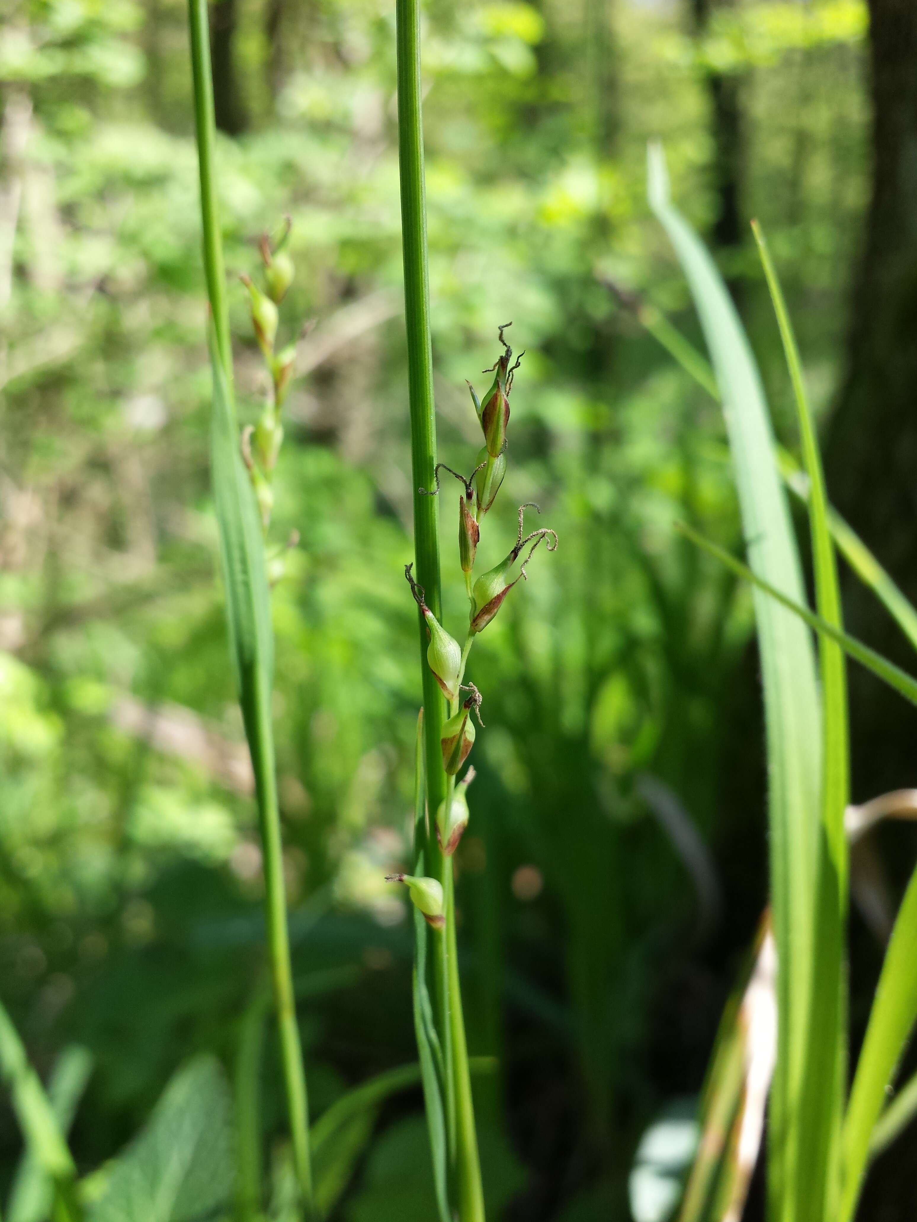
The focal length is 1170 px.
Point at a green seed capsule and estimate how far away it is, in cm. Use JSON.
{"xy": [438, 644], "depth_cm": 6.6}
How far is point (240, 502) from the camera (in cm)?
8.0
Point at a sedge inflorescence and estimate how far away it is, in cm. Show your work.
Pixel: (477, 592)
Opposite edges: (413, 895), (506, 323)
Size in pixels = √((506 - 413)² + (895 - 323)²) = 580 px
Actual size ≈ 3.3 cm
Depth = focal length · actual size / size in pixels = 1170 · 3.3 / 580 = 6.7 cm
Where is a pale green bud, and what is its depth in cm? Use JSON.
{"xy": [501, 575], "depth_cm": 6.8}
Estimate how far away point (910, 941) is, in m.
0.085
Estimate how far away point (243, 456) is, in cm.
8.4
